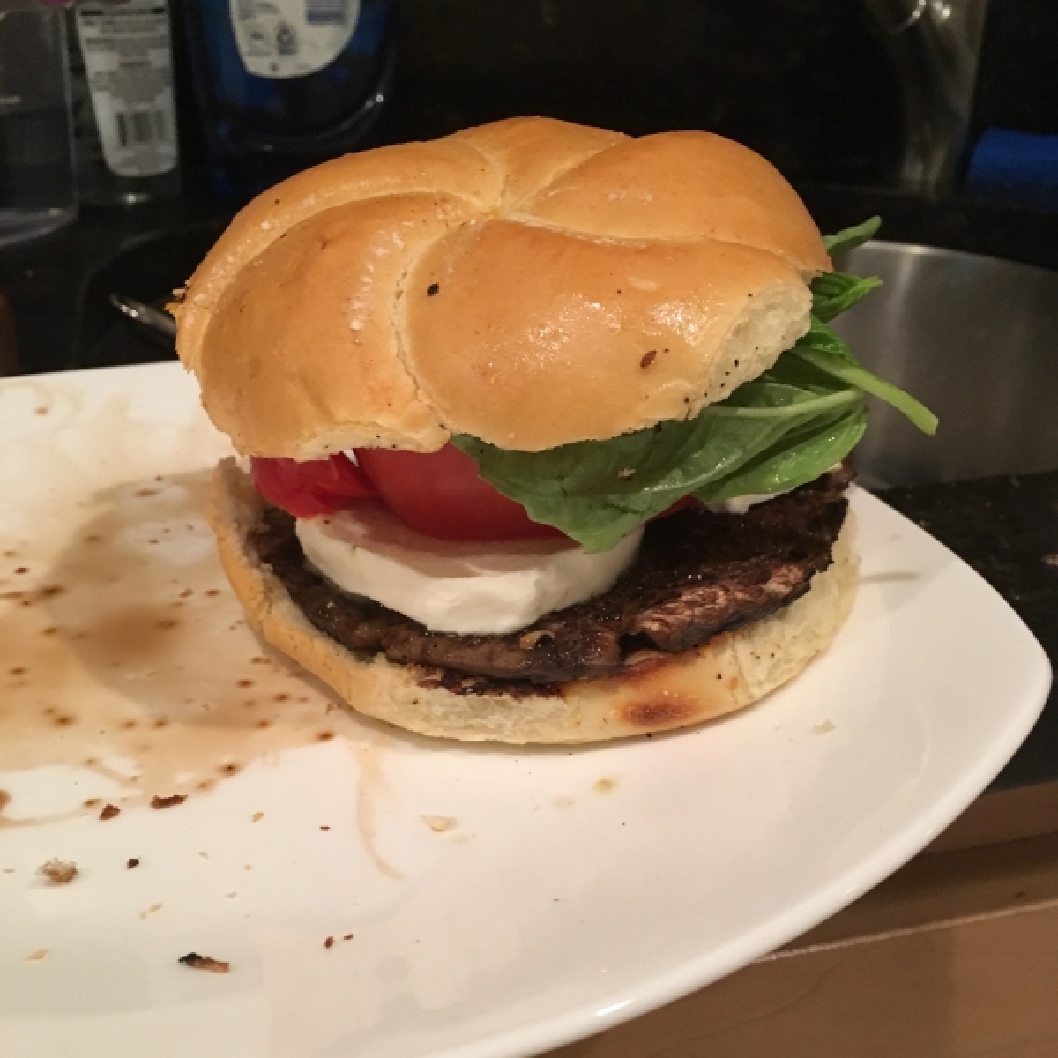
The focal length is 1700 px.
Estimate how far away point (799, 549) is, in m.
0.300
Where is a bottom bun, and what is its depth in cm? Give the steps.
Pixel: (533, 707)
Edges: (253, 623), (792, 676)
Size in pixels = √((792 - 253)² + (676 - 623)²) = 542 px
Actual size ≈ 9.2 cm
Distance from the camera = focal length × actual size / size in pixels = 1700 × 9.2 / 542 = 28.9 cm
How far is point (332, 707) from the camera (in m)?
0.300
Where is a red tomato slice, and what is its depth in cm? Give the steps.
Pixel: (447, 496)
Edges: (357, 457), (561, 535)
Size in pixels = √((561 - 357)² + (535 - 457)²) = 218 px
Actual size ≈ 3.7 cm
Distance from the camera = focal length × actual size / size in pixels = 1700 × 3.7 / 218 = 28.9 cm
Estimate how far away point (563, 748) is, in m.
0.287
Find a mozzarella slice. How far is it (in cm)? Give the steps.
Pixel: (457, 572)
Edges: (302, 547), (609, 586)
Size in pixels = √((609 - 302)² + (586 - 547)²) = 309 px
Actual size ≈ 5.2 cm
Distance from the camera = focal length × actual size / size in pixels = 1700 × 5.2 / 309 = 28.6 cm
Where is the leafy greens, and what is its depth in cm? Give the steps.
Pixel: (716, 439)
Edges: (529, 514), (864, 369)
Size in pixels = √((864 - 529)² + (514 - 369)²) = 365 px
Actual size ≈ 5.9 cm
Distance from the camera = focal length × actual size / size in pixels = 1700 × 5.9 / 365 = 27.5 cm
